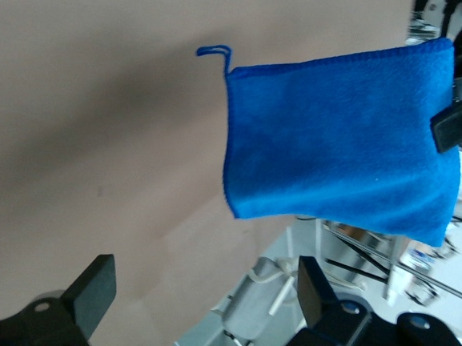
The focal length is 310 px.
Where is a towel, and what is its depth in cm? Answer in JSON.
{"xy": [344, 142], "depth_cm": 27.9}
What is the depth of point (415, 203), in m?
0.277
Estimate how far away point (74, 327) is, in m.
0.088
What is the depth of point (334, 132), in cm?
28.2
